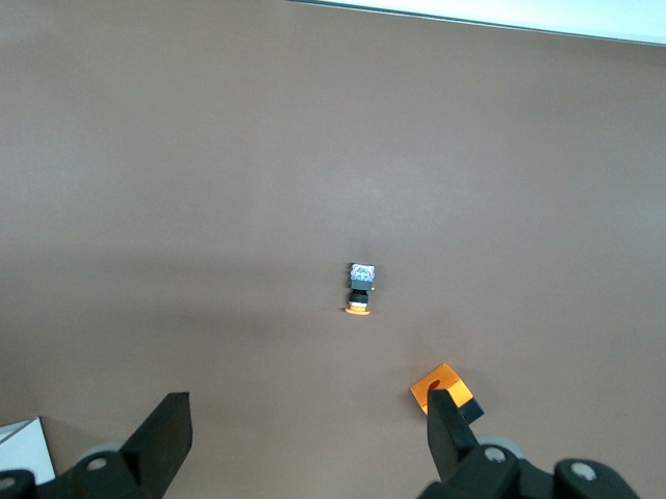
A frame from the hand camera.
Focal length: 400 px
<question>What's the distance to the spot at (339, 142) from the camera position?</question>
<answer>About 24.6 inches from the camera.</answer>
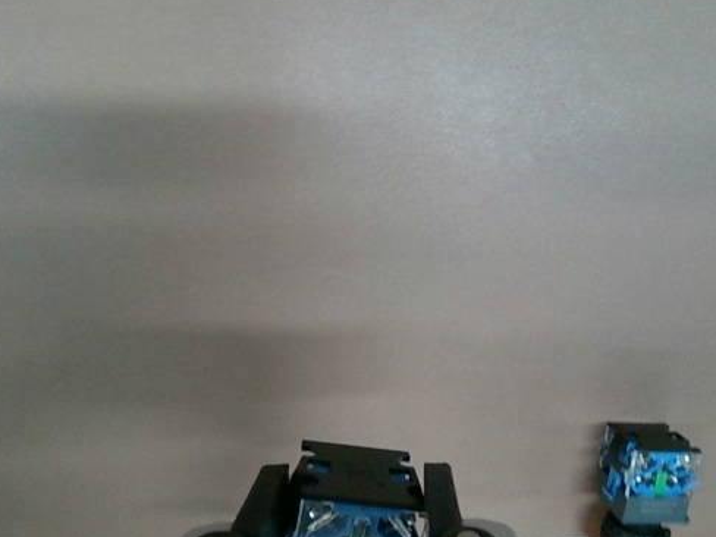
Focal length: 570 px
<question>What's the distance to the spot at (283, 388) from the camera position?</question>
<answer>About 10.0 inches from the camera.</answer>
